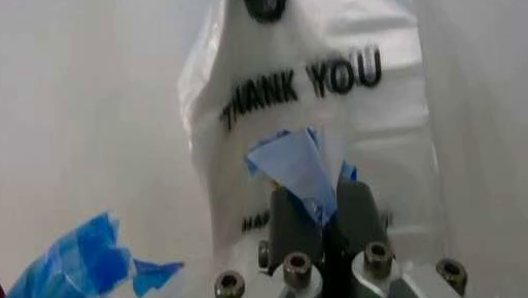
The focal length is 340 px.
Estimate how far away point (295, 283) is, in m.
0.087
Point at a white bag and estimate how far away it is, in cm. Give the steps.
Pixel: (337, 66)
Edges: (183, 123), (424, 89)
Size in the image = √((424 − 183)² + (123 − 89)²) = 243 px
Physical size ≈ 26.8 cm
Distance from the camera = focal length × physical size ÷ size in the image = 340 × 26.8 ÷ 243 = 37.5 cm
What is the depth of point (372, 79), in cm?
36.1
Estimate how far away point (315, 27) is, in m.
0.379
